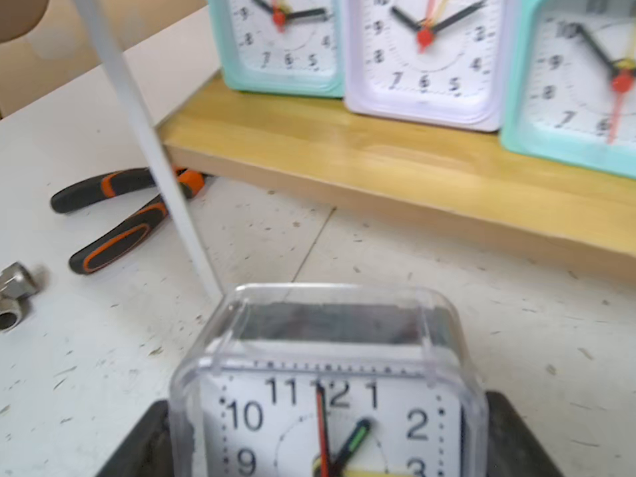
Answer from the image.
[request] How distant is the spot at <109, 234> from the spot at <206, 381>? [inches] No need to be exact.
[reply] roughly 12 inches
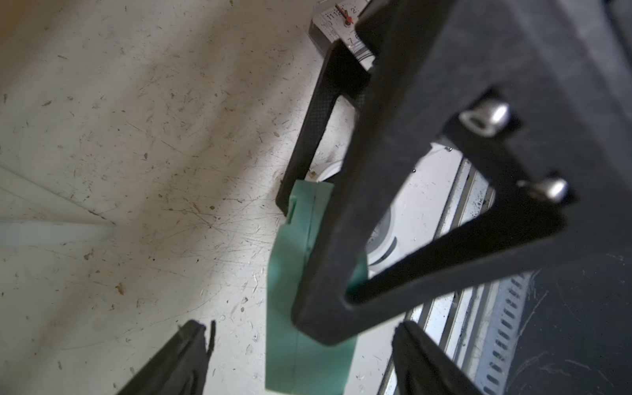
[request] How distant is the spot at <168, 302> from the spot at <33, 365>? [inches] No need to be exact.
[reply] roughly 3 inches
